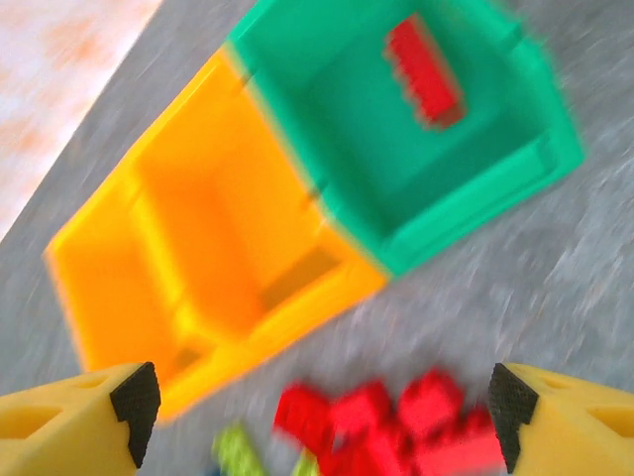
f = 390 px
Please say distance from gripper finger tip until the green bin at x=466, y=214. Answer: 15 centimetres
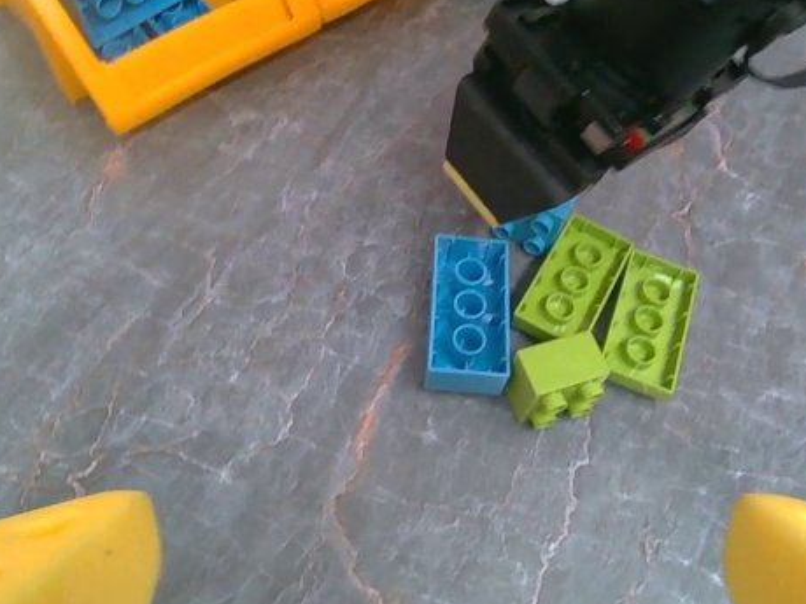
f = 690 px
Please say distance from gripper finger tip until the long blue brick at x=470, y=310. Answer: 20 centimetres
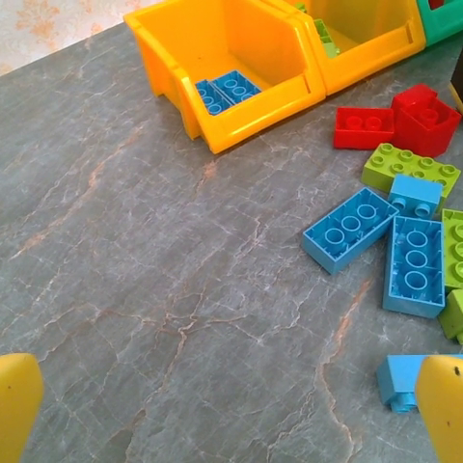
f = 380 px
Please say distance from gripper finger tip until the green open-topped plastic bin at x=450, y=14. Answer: 43 centimetres
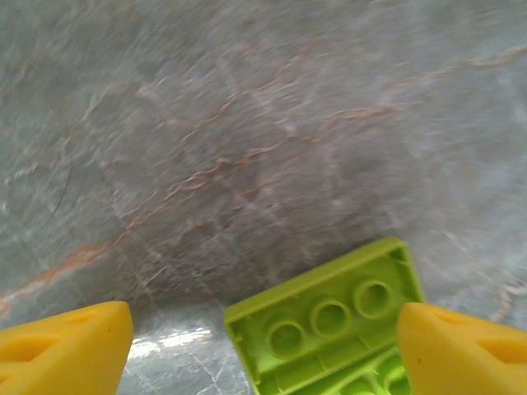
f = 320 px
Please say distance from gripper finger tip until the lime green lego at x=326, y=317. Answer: 3 centimetres
